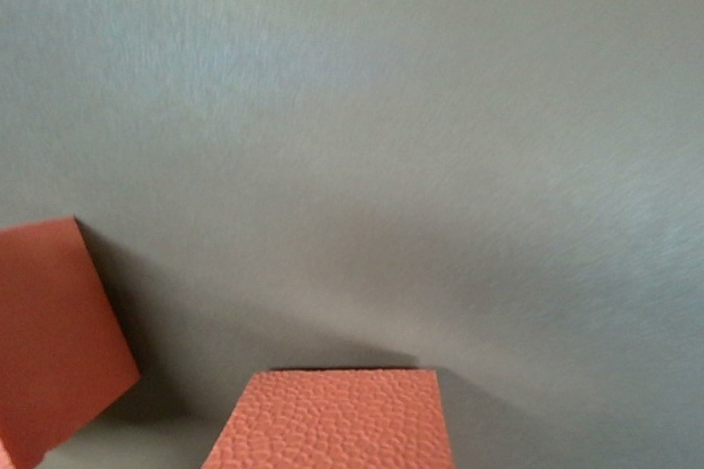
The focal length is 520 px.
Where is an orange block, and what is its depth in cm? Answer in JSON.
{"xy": [37, 358], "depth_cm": 13.8}
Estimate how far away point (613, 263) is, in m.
0.166
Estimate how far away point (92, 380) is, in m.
0.157
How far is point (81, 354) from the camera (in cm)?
15.5
